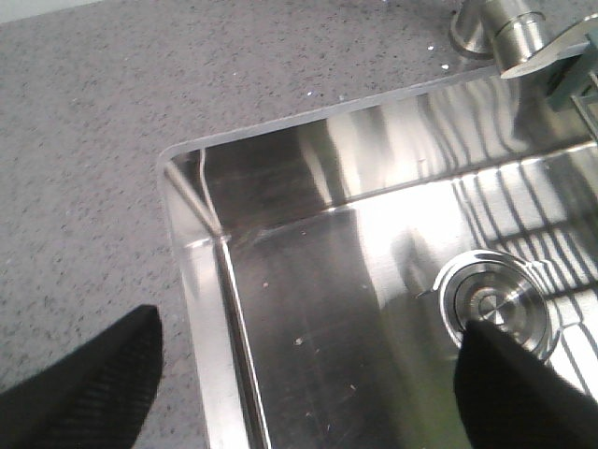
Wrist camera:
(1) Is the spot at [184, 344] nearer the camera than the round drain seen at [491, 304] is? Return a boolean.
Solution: True
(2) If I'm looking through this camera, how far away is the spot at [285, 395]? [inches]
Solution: Approx. 18.3 in
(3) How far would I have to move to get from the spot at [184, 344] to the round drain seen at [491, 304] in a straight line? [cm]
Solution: Approx. 34.6 cm
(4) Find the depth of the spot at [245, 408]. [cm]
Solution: Approx. 45.0 cm
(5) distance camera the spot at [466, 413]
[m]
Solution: Approx. 0.103 m
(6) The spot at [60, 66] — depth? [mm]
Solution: Approx. 400 mm
